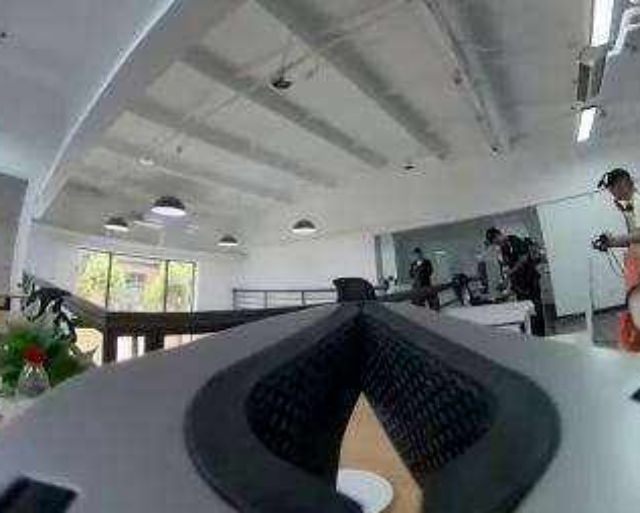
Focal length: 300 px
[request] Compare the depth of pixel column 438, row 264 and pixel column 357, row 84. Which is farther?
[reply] Pixel column 438, row 264.
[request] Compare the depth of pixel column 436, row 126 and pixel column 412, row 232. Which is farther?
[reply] Pixel column 412, row 232.
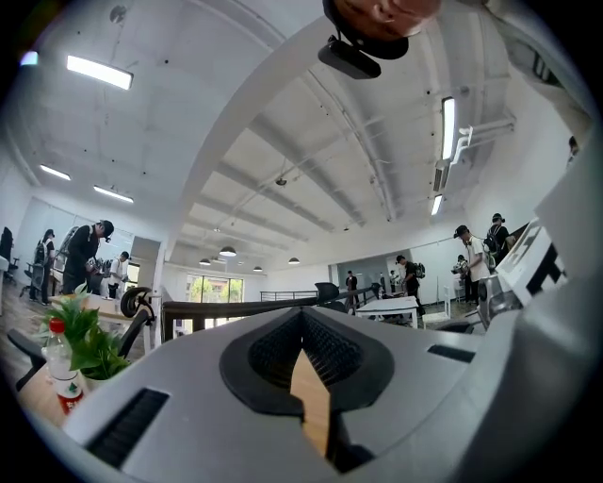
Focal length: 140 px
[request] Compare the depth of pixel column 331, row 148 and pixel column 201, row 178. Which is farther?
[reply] Pixel column 331, row 148.
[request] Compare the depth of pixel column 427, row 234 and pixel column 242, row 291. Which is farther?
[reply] Pixel column 242, row 291.
